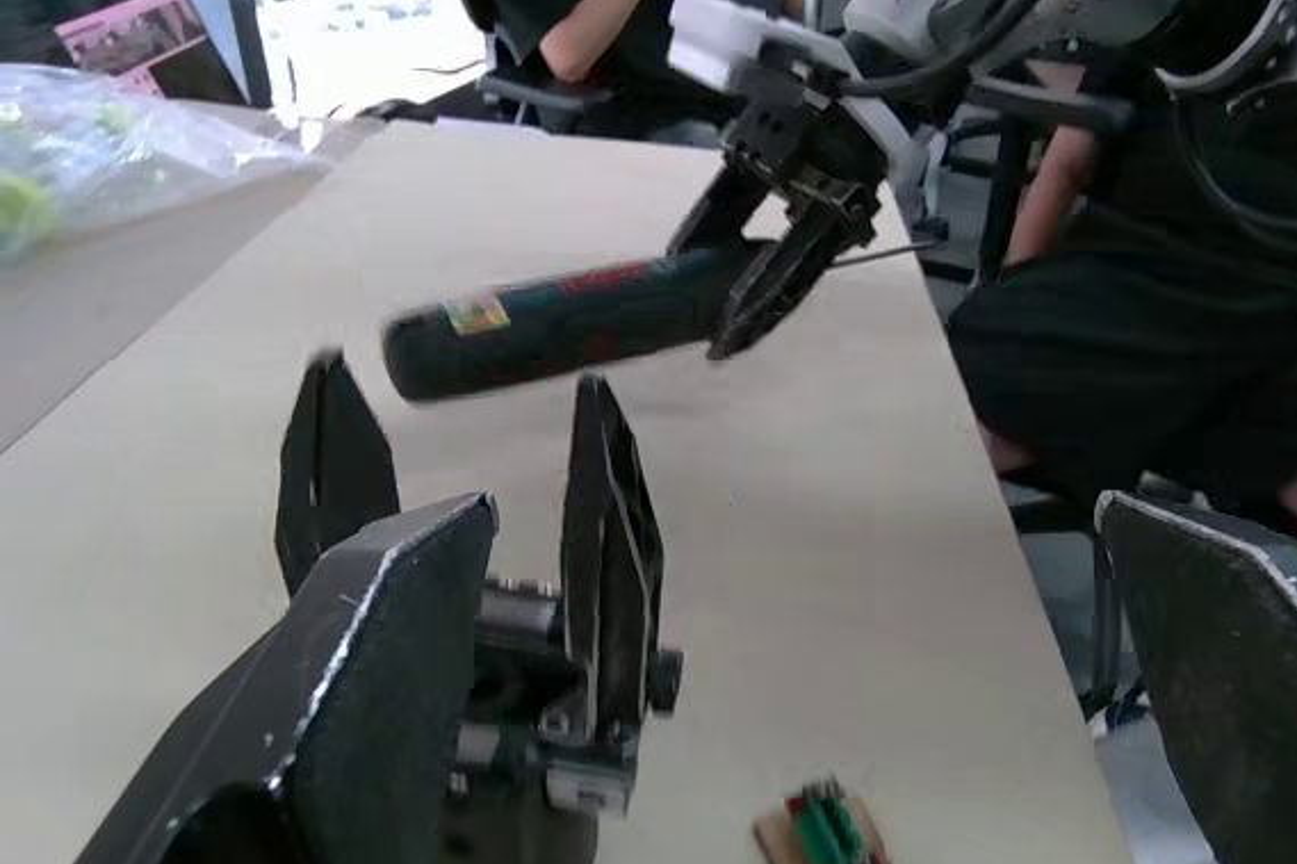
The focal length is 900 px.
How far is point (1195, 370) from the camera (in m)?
0.888
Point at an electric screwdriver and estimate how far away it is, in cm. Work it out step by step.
Position in the image: (534, 331)
Endpoints: (386, 364), (733, 285)
Size in pixels = sqrt((733 - 386)^2 + (364 - 285)^2) = 356 px
Actual size: about 13.6 cm
Distance = focal length * actual size / size in pixels = 900 * 13.6 / 356 = 34.4 cm
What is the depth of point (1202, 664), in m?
0.081
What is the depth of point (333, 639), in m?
0.066
